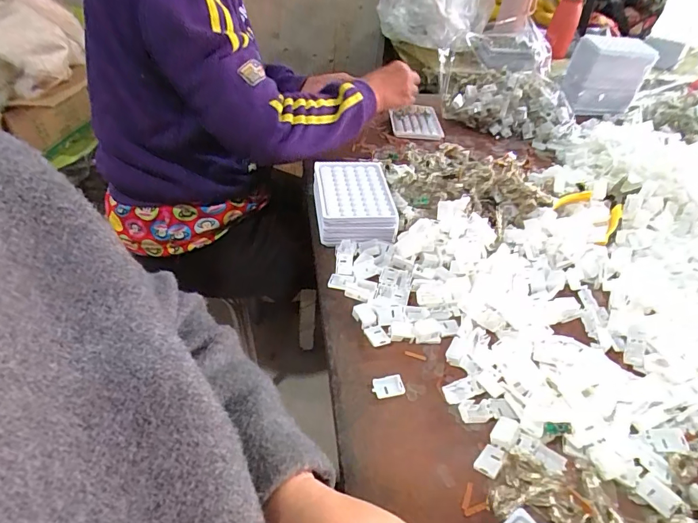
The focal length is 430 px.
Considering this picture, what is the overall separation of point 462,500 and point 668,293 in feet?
1.229

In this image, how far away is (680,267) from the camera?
548 mm

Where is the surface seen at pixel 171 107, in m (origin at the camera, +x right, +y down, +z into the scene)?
(-0.249, -0.217, 0.606)

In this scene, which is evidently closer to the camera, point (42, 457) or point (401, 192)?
point (42, 457)

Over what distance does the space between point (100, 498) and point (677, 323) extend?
562 millimetres

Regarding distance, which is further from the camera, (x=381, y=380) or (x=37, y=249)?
(x=381, y=380)

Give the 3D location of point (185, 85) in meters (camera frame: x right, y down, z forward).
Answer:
(-0.220, -0.237, 0.580)

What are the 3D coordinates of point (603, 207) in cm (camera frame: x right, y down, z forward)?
(37.5, -8.0, 63.5)

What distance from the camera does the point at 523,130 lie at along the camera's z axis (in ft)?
2.917

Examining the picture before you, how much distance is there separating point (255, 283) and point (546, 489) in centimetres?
71.5

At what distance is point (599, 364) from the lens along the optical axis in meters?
0.439

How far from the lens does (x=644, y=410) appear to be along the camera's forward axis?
1.313 feet

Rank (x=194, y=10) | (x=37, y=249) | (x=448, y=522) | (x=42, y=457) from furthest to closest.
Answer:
(x=194, y=10) → (x=448, y=522) → (x=37, y=249) → (x=42, y=457)

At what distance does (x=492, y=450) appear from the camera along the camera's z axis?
37.2 cm

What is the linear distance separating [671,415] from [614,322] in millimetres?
113

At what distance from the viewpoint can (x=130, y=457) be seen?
0.203 metres

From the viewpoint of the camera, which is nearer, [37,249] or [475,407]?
[37,249]

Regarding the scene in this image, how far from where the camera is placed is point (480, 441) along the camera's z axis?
0.379 meters

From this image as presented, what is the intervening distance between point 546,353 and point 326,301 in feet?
0.777

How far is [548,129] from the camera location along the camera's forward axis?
0.850 metres

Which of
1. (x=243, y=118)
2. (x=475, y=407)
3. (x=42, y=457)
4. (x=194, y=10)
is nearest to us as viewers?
(x=42, y=457)

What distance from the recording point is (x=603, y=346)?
0.464 m

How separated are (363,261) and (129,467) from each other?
354 mm
